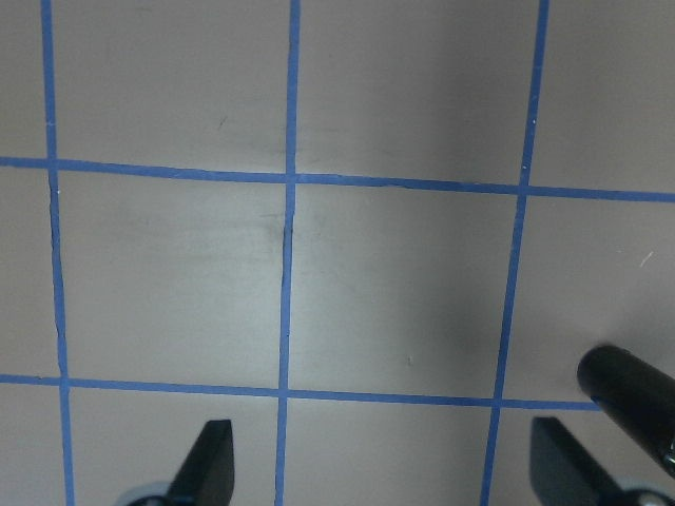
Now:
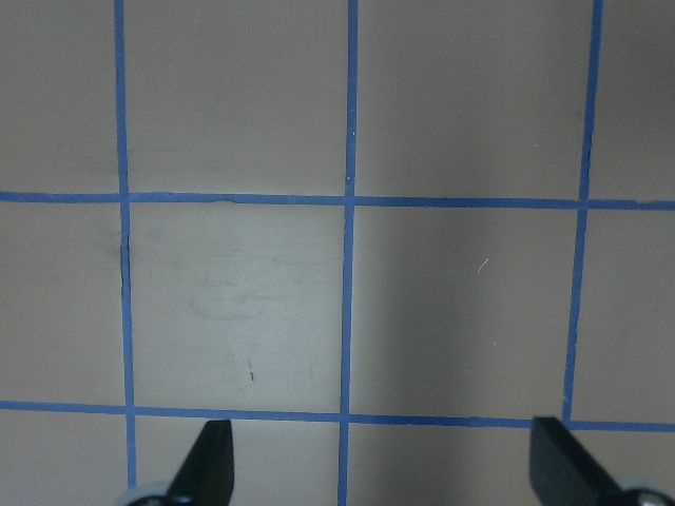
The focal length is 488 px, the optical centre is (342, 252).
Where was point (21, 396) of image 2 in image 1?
[169, 378]
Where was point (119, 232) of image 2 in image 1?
[283, 214]
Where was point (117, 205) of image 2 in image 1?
[282, 185]
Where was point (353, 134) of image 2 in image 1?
[533, 122]
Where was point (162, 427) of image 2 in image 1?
[314, 409]
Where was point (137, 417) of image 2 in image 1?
[290, 401]
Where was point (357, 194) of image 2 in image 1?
[531, 184]
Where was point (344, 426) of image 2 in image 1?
[496, 410]
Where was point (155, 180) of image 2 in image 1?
[324, 162]
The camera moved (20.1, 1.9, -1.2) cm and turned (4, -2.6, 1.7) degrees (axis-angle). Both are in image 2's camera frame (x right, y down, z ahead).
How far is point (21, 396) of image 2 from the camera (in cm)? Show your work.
Same point in image 1: (169, 378)
Lens distortion: small
With the camera's turn undone = (169, 378) rotated by (-4, 2.6, -1.7) degrees = (195, 418)
Shift in x = 195 − 21 = 174 px
Pixels from centre = 195 − 342 = -147 px
Depth = (focal length × move right − pixels from centre × move ahead) / shift = (488 × 20.1 − (-147) × (-1.2)) / 174 = (9808.8 − 176.4) / 174 = 9632.4 / 174 = 55.4 cm
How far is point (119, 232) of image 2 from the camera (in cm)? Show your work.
Same point in image 1: (283, 214)
Lens distortion: small
With the camera's turn undone = (283, 214) rotated by (-4, 2.6, -1.7) degrees = (305, 250)
Shift in x = 305 − 119 = 186 px
Pixels from centre = 305 − 342 = -37 px
Depth = (focal length × move right − pixels from centre × move ahead) / shift = (488 × 20.1 − (-37) × (-1.2)) / 186 = (9808.8 − 44.4) / 186 = 9764.4 / 186 = 52.5 cm
